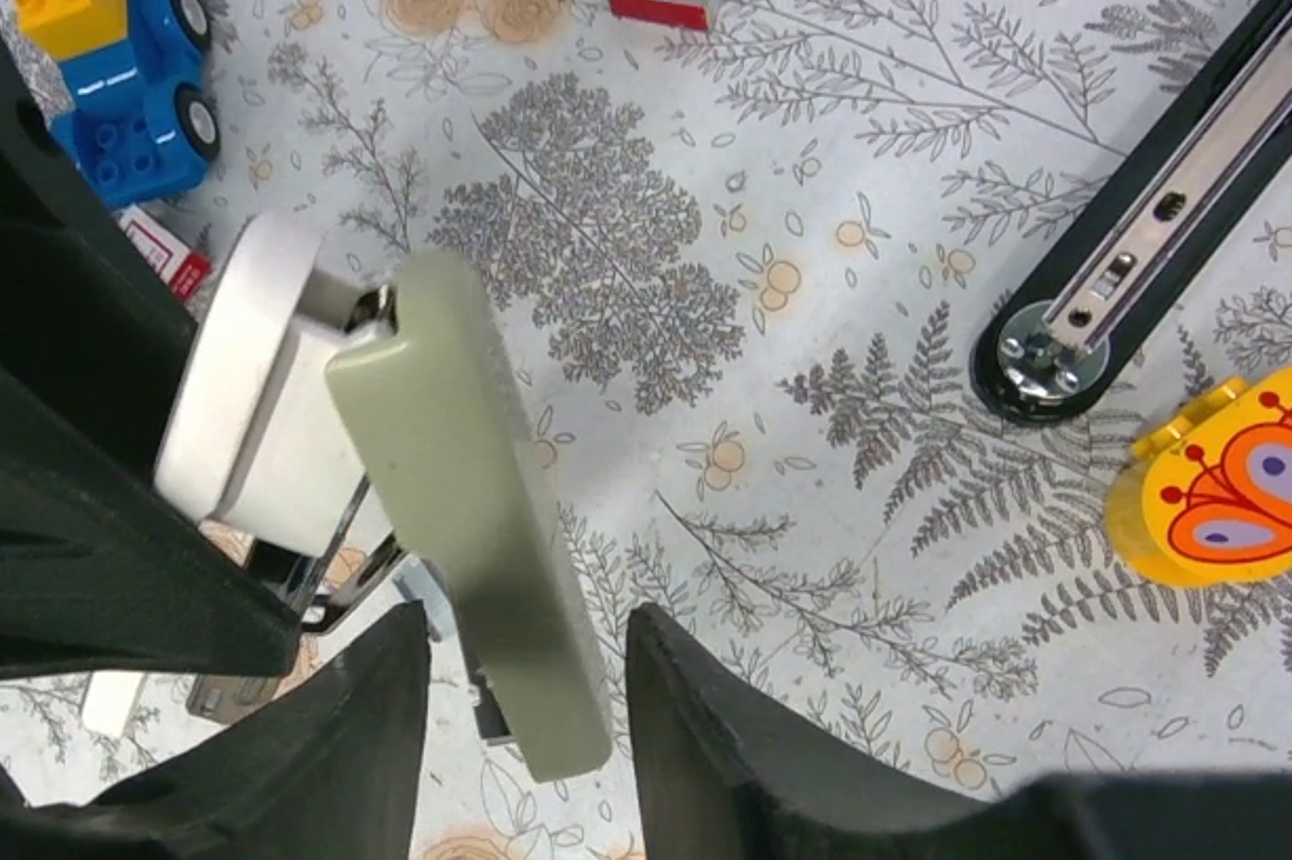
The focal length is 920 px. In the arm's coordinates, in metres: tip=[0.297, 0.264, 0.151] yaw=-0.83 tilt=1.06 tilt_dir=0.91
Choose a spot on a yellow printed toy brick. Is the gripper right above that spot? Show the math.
Yellow printed toy brick: at (1280, 458)
Going straight down, the gripper lands at: (524, 621)
Offset right in the picture ≈ 0.156 m
Offset up in the picture ≈ 0.040 m
Picture right, in the arm's axes = (cos(yaw), sin(yaw)) = (cos(-0.83), sin(-0.83)) = (0.675, -0.738)
Picture up, in the arm's axes = (-sin(yaw), cos(yaw)) = (0.738, 0.675)
Move = offset right · picture right + offset up · picture up = 0.156 · (0.675, -0.738) + 0.040 · (0.738, 0.675) = (0.135, -0.088) m
New position = tip + move = (0.297, 0.264) + (0.135, -0.088) = (0.432, 0.176) m
Length of the move = √(0.135² + (-0.088)²) = 0.161 m
Lined up (within 0.02 m)? 0.161 ≥ 0.02, so no
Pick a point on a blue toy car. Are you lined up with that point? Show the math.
Blue toy car: at (138, 135)
Going straight down, the gripper lands at: (524, 621)
Offset right in the picture ≈ -0.191 m
Offset up in the picture ≈ 0.190 m
Picture right, in the arm's axes = (cos(yaw), sin(yaw)) = (cos(-0.83), sin(-0.83)) = (0.675, -0.738)
Picture up, in the arm's axes = (-sin(yaw), cos(yaw)) = (0.738, 0.675)
Move = offset right · picture right + offset up · picture up = -0.191 · (0.675, -0.738) + 0.190 · (0.738, 0.675) = (0.011, 0.269) m
New position = tip + move = (0.297, 0.264) + (0.011, 0.269) = (0.308, 0.533) m
Length of the move = √(0.011² + 0.269²) = 0.269 m
Lined up (within 0.02 m)? 0.269 ≥ 0.02, so no
